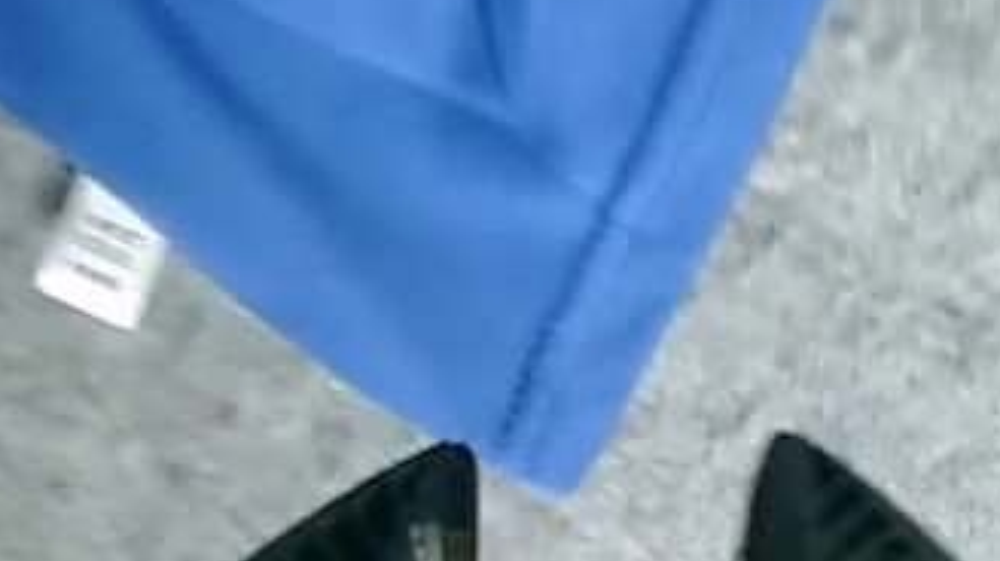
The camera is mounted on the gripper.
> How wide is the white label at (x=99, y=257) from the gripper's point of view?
1.6 centimeters.
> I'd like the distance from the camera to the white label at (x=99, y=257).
20.5 centimeters.
